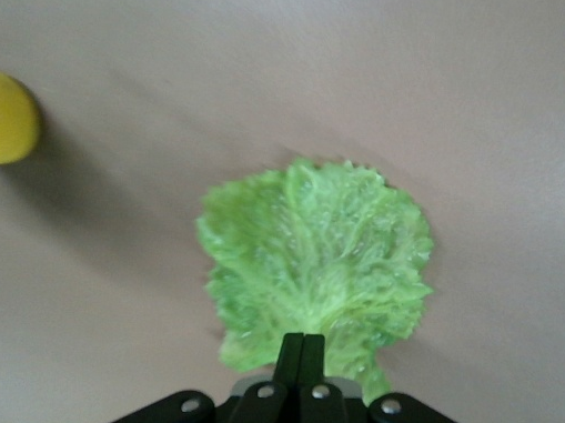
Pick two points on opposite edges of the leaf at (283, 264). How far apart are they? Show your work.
Actual size: about 11.0 cm
Opposite edges: (200, 244), (425, 298)
Size in pixels = sqrt((425 - 200)^2 + (298 - 244)^2) = 231 px
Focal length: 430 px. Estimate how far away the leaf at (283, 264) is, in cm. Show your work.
Distance from the camera = focal length * actual size / size in pixels = 430 * 11.0 / 231 = 20.5 cm
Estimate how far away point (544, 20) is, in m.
0.187
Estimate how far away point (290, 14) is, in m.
0.198
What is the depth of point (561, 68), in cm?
19.1
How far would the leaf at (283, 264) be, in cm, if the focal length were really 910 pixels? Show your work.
Distance from the camera = focal length * actual size / size in pixels = 910 * 11.0 / 231 = 43.3 cm
